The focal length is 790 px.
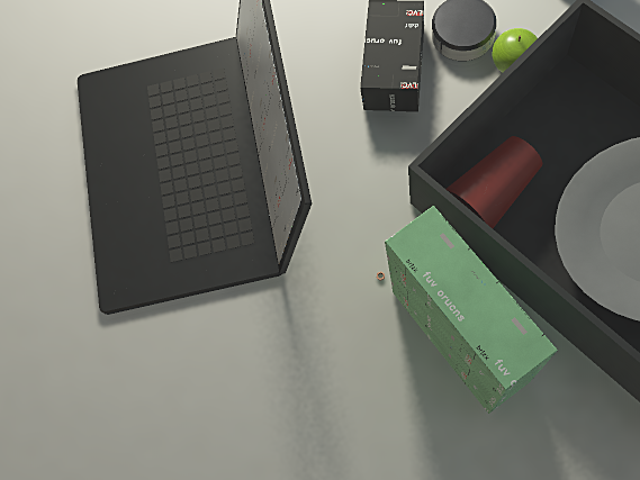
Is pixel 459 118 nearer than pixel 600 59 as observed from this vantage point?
Yes

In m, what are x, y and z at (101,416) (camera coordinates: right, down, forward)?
(-0.268, 0.217, 0.978)

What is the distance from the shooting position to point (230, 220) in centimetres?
102.4

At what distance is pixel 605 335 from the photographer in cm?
82.0

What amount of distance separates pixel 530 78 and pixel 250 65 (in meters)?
0.35

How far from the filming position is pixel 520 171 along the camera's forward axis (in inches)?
36.97

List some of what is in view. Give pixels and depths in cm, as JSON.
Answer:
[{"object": "box", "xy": [393, 55], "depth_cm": 101.1}, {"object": "laptop", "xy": [195, 163], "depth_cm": 105.5}, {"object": "cup", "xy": [497, 180], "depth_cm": 93.1}]

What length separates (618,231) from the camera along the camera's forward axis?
0.93 metres

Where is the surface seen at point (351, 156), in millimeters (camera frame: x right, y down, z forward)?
(42, -110, 1043)

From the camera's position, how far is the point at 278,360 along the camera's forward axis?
972 mm

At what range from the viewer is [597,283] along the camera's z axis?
90.5cm

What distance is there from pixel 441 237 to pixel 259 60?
0.33m

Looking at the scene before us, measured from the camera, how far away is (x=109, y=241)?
1.04 metres

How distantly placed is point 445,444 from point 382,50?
49.4 centimetres

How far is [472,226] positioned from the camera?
88.4cm

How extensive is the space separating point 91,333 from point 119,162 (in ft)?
0.76
